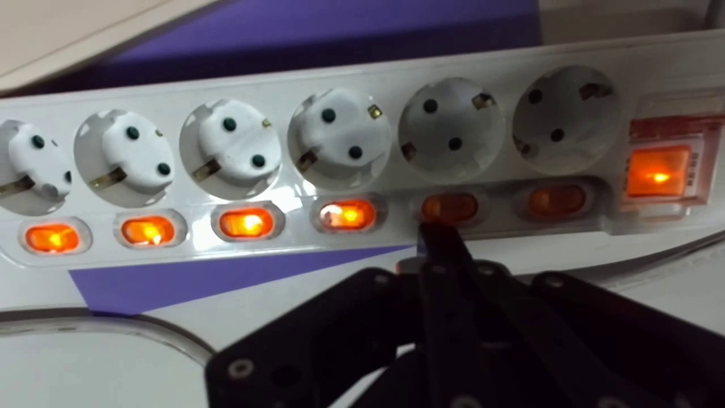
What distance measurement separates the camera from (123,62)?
0.186 m

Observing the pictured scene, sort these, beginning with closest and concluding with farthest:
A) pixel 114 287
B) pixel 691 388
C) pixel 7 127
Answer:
pixel 691 388
pixel 7 127
pixel 114 287

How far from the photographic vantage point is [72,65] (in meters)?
0.164

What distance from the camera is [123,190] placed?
17.7 centimetres

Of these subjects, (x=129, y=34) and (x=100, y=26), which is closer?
(x=129, y=34)

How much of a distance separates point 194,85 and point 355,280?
93 mm

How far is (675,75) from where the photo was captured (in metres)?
0.146

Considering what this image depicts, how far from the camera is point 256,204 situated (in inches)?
6.60

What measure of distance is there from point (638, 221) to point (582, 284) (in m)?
0.068

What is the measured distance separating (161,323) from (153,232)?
0.085 meters

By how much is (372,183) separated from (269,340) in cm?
8.5

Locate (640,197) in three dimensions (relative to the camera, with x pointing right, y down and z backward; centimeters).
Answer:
(10.9, -0.3, -16.4)

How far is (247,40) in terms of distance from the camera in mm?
182

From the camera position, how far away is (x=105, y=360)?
23.7cm

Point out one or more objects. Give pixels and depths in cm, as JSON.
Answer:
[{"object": "white power strip", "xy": [177, 110], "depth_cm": 15.5}, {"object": "large lit switch", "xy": [659, 170], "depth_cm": 16.0}]

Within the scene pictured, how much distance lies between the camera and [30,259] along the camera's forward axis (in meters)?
0.180

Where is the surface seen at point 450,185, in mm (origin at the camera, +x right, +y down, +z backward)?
(33, -8, -162)

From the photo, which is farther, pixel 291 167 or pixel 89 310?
pixel 89 310
